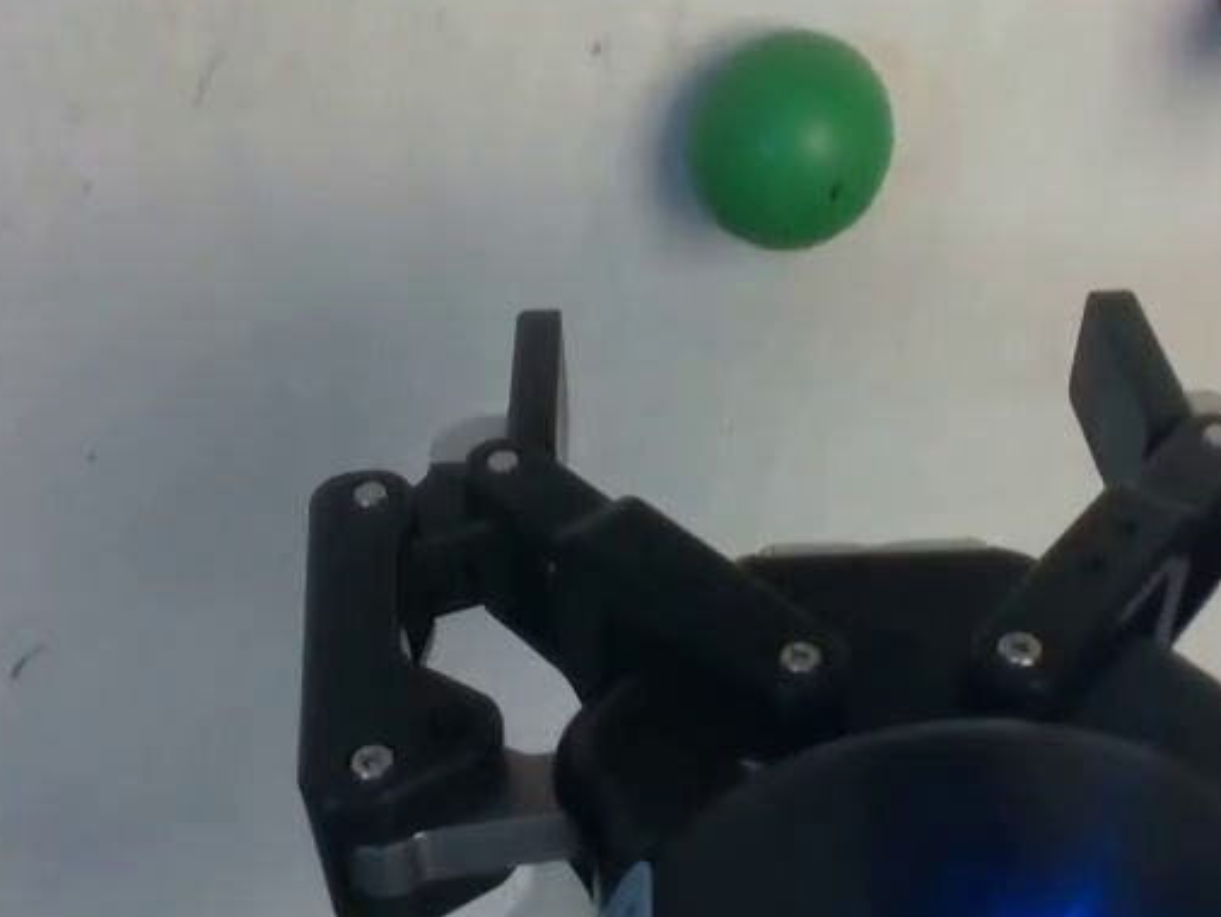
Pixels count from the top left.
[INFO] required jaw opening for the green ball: 41 mm
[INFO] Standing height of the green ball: 40 mm
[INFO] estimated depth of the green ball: 292 mm
